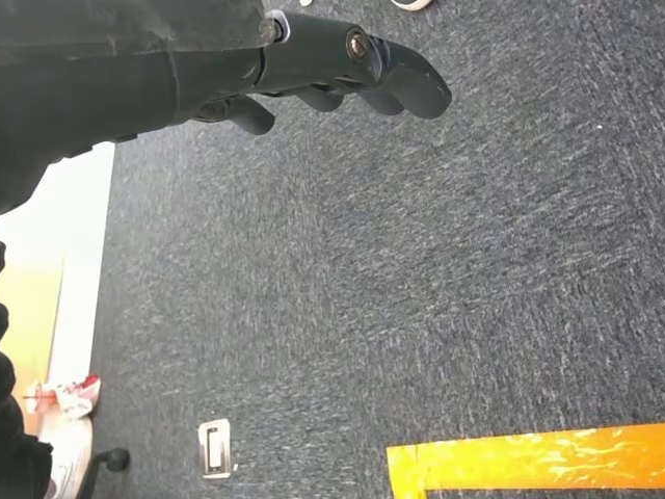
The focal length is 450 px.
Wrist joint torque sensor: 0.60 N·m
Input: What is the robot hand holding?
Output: The robot hand is not holding anything.
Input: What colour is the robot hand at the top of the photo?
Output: Black or dark grey
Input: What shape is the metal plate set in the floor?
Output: Rectangular
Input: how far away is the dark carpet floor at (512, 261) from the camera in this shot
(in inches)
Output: 20.1 inches
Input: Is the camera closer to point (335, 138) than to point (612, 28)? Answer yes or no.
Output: no
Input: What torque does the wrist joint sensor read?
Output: The wrist joint torque sensor reads 0.60 N·m.
